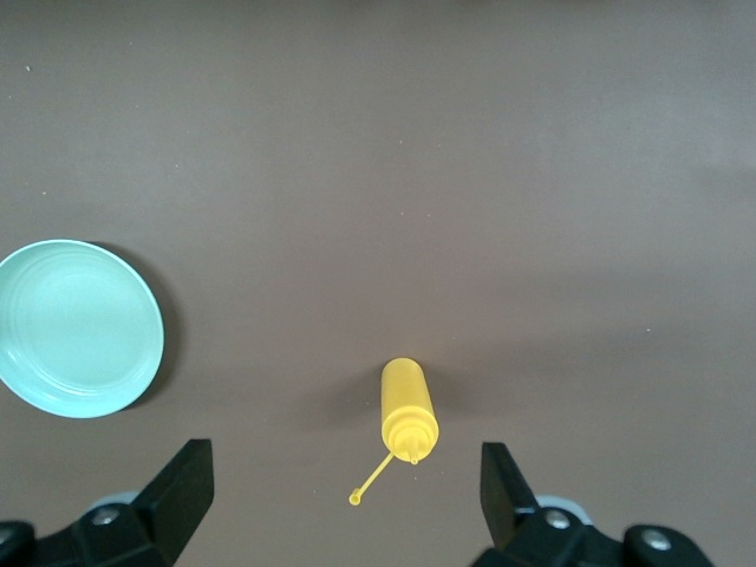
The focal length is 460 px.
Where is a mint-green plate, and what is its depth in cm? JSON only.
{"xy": [79, 313], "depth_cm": 50.2}
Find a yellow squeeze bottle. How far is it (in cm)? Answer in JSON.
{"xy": [410, 425], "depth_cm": 37.6}
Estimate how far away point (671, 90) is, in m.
0.46
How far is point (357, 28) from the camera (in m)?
0.46
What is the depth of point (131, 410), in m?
0.53
